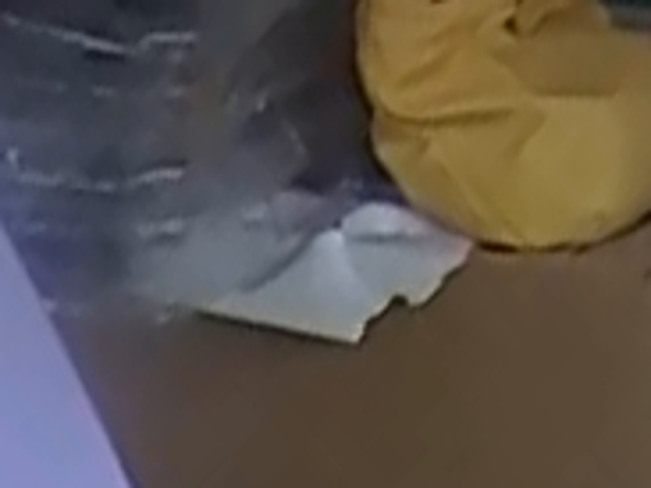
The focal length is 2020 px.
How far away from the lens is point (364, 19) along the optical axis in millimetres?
731

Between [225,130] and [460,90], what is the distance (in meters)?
0.102

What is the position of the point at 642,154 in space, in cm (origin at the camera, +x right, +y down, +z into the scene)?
(12.0, -3.4, 75.8)

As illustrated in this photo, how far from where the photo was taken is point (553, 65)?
0.781 m

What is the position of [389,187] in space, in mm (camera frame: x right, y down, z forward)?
(24, -21, 755)

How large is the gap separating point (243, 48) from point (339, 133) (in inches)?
3.12

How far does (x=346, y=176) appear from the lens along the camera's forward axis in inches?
29.96

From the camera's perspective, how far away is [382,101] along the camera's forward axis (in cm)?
74.4

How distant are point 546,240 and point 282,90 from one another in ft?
0.355

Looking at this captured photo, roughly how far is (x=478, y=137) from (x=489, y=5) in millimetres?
58

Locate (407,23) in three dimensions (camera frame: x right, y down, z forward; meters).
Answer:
(0.030, -0.079, 0.727)

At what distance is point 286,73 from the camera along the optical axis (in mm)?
711

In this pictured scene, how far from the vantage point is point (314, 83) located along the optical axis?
0.743 metres

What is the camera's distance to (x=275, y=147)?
0.711 meters

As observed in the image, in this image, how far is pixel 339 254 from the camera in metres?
0.730

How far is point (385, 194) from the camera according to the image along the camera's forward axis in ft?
2.481
